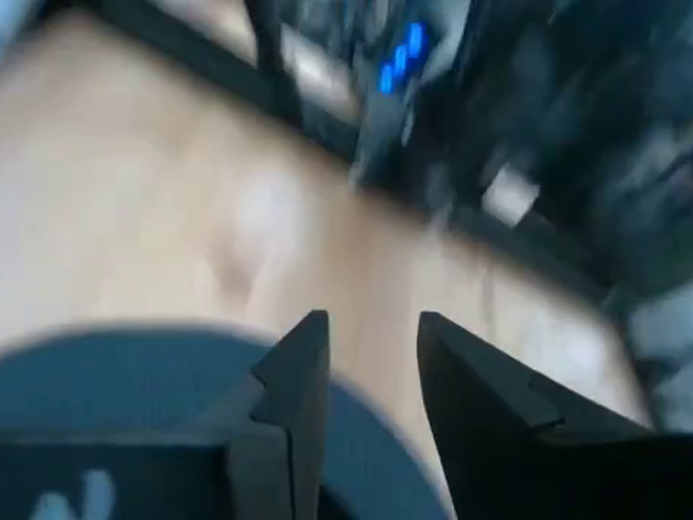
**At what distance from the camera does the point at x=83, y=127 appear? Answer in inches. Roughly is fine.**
About 10 inches

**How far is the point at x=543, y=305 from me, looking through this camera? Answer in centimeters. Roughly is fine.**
About 44 centimeters

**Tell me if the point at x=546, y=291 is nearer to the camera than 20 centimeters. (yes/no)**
No

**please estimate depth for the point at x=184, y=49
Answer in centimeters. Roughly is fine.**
About 33 centimeters

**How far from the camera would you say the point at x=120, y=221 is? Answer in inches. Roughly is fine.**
About 10 inches

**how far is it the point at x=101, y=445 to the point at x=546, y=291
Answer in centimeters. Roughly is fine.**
About 47 centimeters

